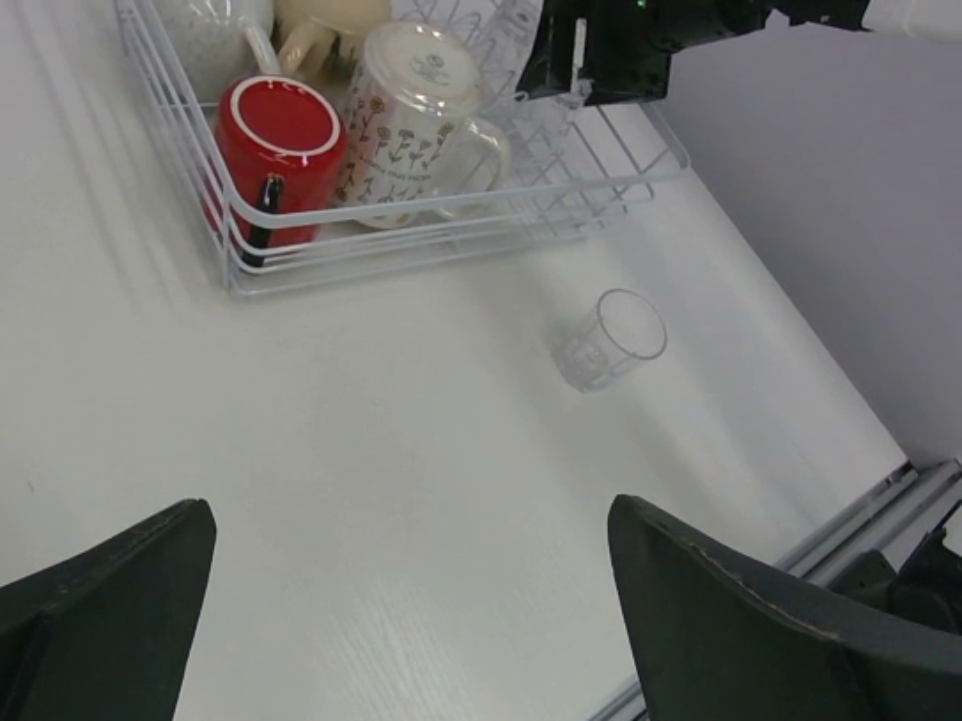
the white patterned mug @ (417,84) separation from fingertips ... 38.2 centimetres.
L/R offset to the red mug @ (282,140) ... 7.9 centimetres to the left.
